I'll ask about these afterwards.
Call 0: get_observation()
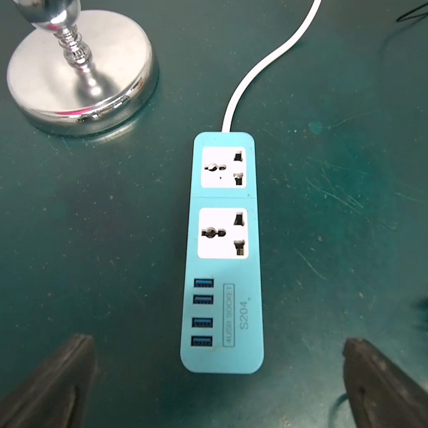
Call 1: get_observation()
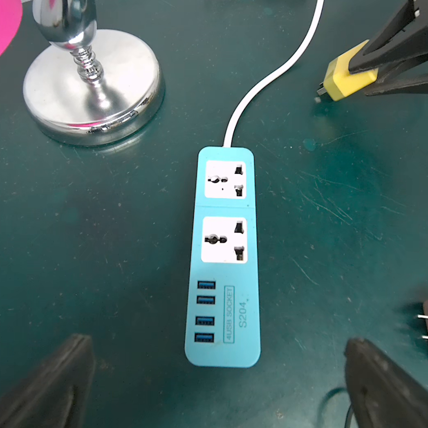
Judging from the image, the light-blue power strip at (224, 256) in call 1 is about 15.2cm long.
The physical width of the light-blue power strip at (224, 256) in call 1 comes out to 4.7cm.
